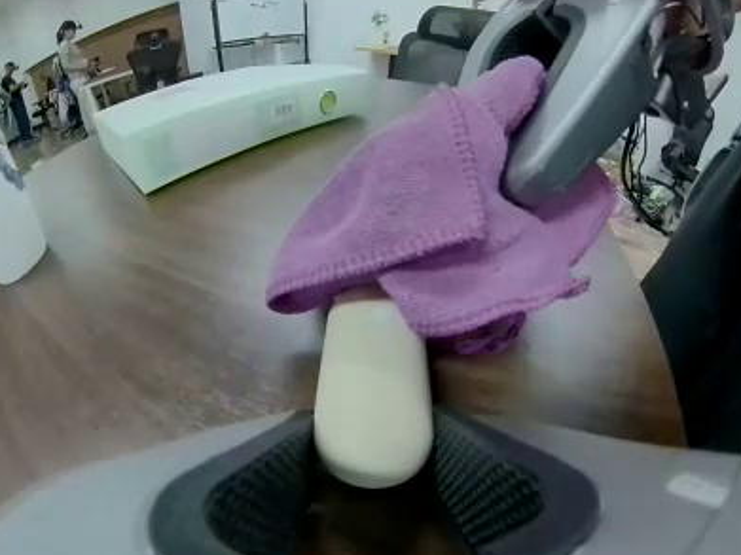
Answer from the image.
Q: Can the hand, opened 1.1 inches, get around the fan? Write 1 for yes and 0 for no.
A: 0
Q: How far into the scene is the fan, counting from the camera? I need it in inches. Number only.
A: 3.5
